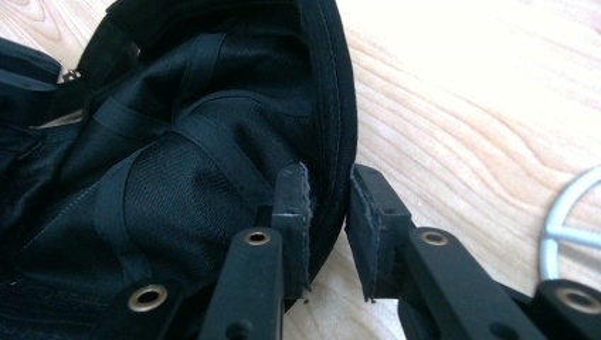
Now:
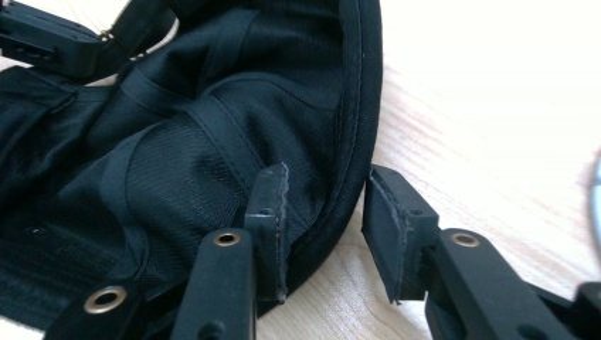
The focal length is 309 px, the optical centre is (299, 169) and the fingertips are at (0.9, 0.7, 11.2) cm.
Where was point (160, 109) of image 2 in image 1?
[139, 136]
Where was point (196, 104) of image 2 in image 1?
[182, 123]
